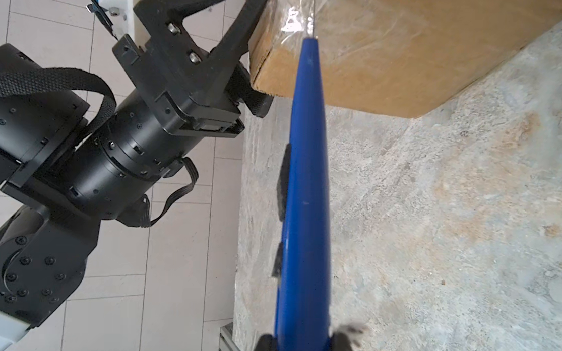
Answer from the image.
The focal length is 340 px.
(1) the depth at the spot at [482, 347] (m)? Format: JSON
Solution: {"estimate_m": 0.232}
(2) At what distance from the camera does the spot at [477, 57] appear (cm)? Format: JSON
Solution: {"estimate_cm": 21.5}
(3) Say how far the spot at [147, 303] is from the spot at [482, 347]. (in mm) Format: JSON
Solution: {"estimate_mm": 638}
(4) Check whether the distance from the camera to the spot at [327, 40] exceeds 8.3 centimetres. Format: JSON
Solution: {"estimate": true}
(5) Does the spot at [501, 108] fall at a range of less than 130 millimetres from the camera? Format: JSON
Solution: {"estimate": false}
